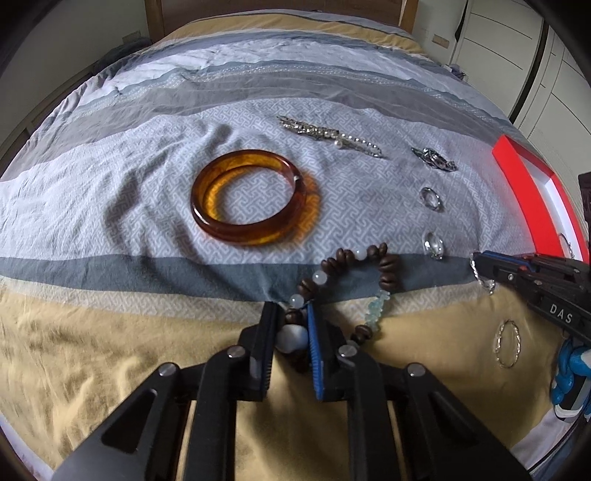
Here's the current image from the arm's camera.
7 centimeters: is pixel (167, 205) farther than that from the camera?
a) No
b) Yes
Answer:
b) Yes
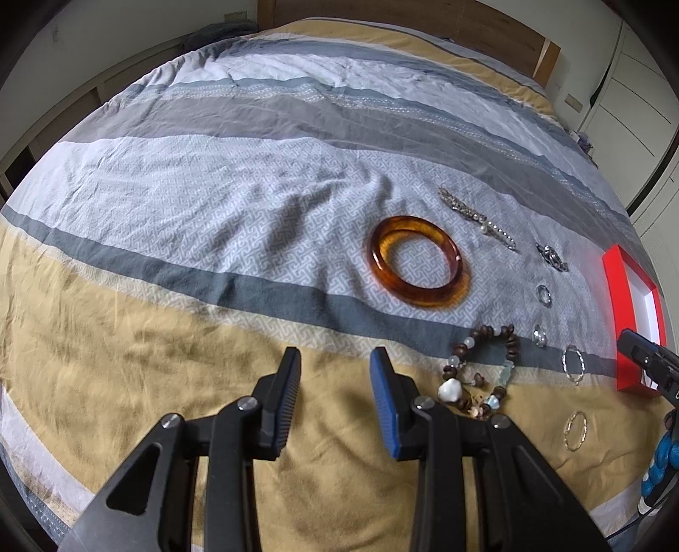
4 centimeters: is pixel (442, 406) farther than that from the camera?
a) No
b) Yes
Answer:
b) Yes
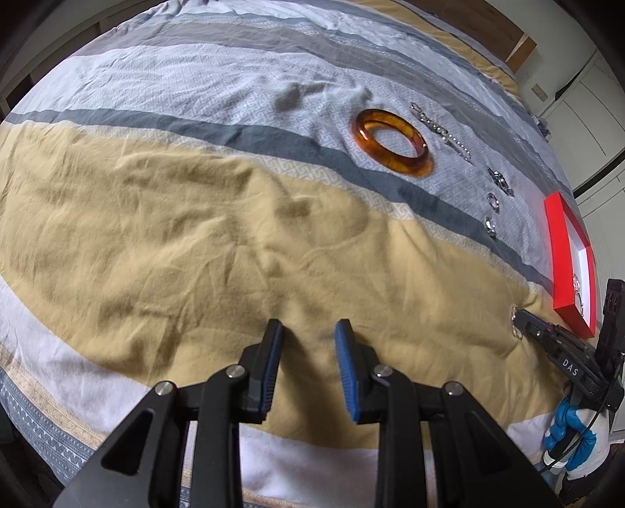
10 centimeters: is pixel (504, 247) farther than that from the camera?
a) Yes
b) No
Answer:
a) Yes
